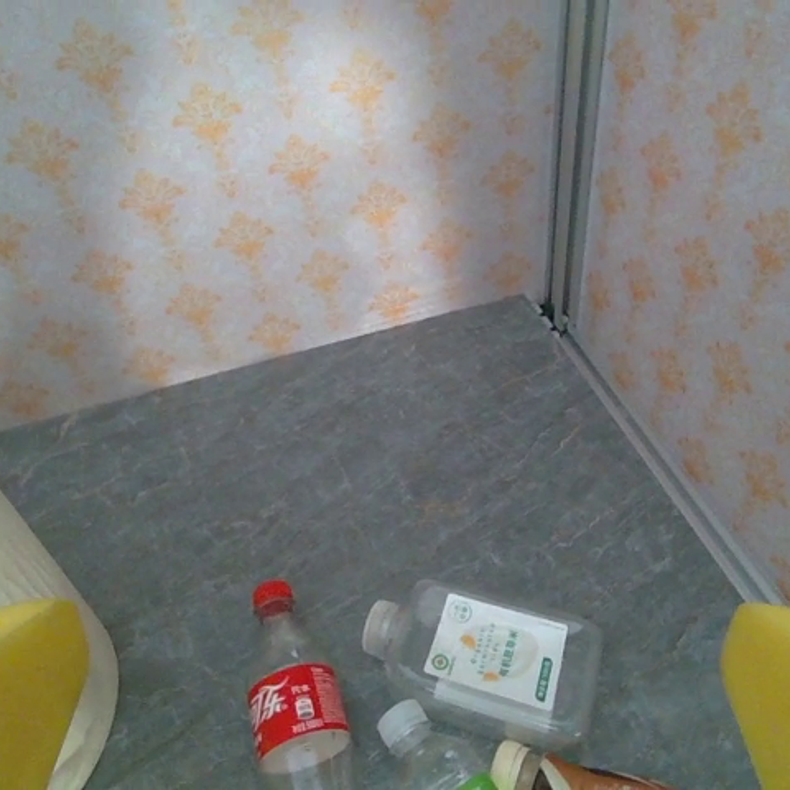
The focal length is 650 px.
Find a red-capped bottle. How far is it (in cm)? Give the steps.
Position in the image: (300, 724)
Endpoints: (249, 696), (336, 680)
Size in pixels = √((336 − 249)² + (696 − 680)²) = 88 px
Real size ≈ 5.9 cm
Depth = focal length × real size ÷ size in pixels = 650 × 5.9 ÷ 88 = 43.6 cm
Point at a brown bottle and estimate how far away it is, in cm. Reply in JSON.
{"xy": [519, 761], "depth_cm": 40.6}
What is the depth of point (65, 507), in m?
0.632
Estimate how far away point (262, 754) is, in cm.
40.7
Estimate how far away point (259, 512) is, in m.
0.602
